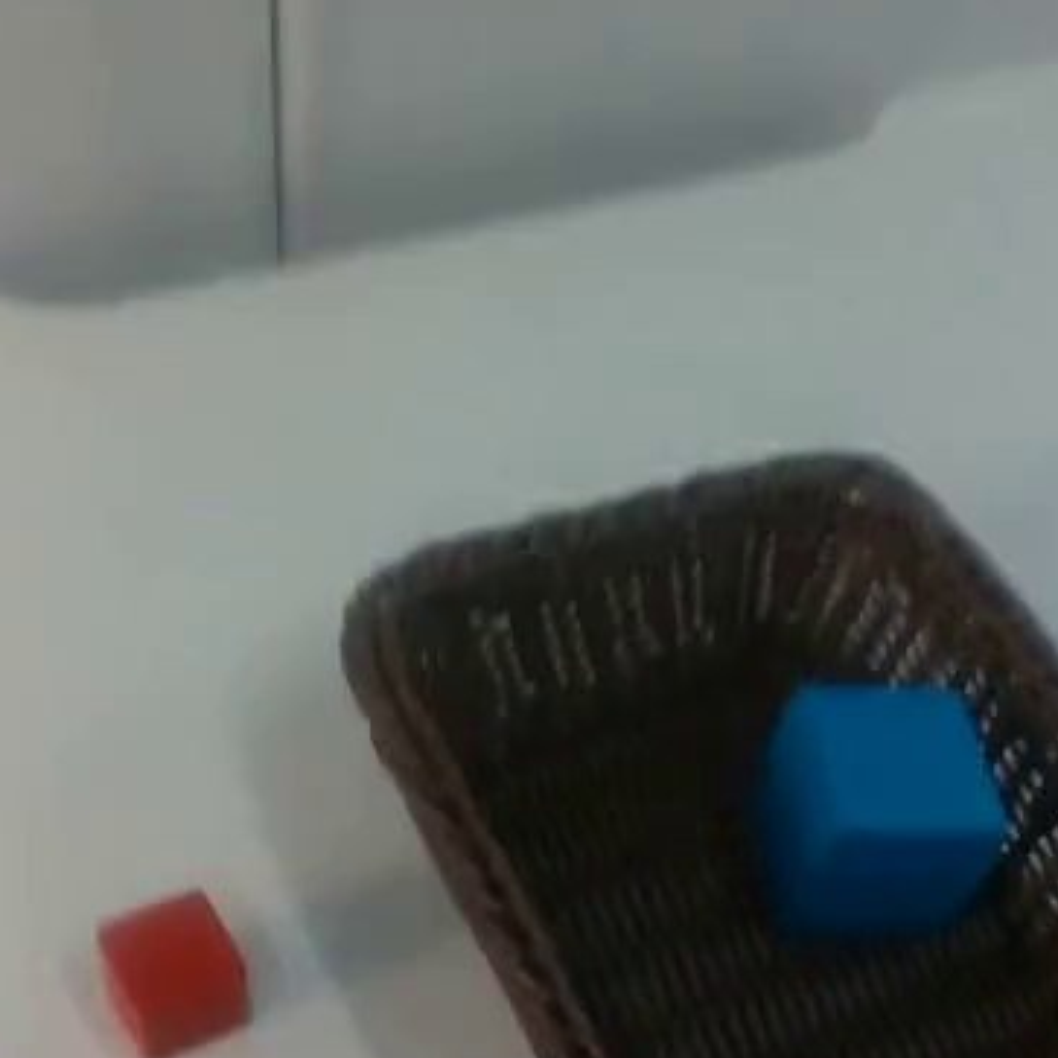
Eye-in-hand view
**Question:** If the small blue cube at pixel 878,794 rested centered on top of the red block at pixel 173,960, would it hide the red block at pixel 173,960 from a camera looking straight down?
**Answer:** yes

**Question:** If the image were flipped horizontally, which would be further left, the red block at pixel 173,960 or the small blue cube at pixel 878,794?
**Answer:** the small blue cube

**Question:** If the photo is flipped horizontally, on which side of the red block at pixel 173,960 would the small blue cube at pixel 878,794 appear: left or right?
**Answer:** left

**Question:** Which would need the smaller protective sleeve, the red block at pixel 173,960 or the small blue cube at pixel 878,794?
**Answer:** the red block

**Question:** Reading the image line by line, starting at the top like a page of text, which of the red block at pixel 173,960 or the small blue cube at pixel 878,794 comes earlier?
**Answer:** the small blue cube

